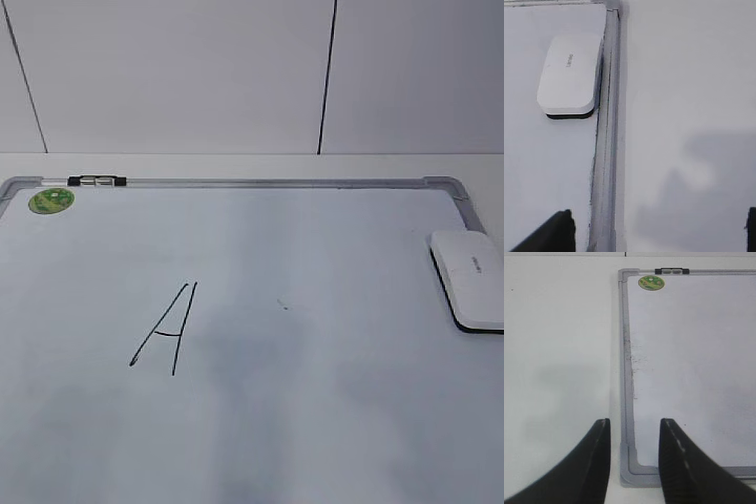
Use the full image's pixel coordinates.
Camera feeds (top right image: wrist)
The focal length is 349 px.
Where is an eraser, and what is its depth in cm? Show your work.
Location: (570, 74)
Edge pixels: (542, 69), (598, 77)
Apparent span = sqrt((598 - 542)^2 + (77 - 69)^2) = 57 px
Real span ≈ 6.4 cm
Distance from the camera = focal length * real span / apparent span = 349 * 6.4 / 57 = 39.2 cm
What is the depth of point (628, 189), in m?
0.353
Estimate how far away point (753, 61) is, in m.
0.467
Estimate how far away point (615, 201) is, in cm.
34.5
